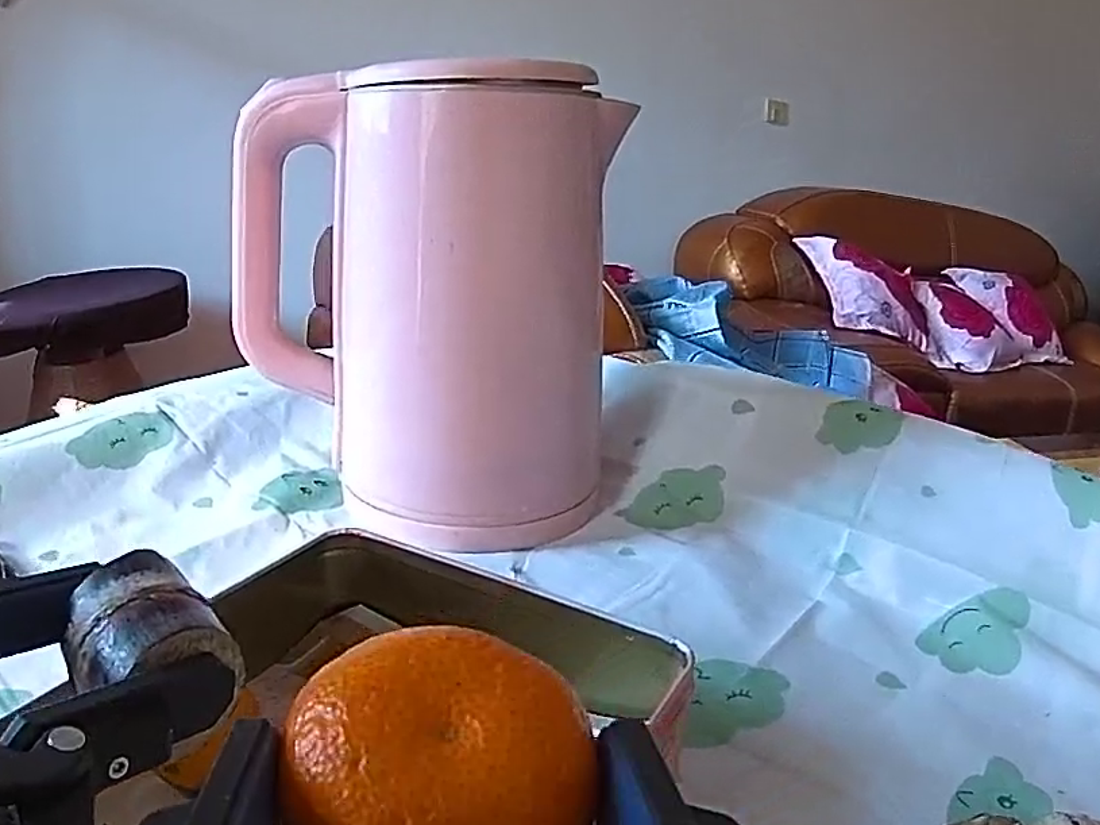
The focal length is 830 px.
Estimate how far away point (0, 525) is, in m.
0.397
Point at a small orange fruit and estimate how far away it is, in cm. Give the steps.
Pixel: (435, 750)
Endpoints: (281, 781), (597, 781)
Apparent size = 597 - 281 = 316 px
Actual size ~ 4.3 cm
Distance = focal length * actual size / apparent size = 830 * 4.3 / 316 = 11.3 cm
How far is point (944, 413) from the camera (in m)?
1.983
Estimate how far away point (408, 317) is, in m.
0.369
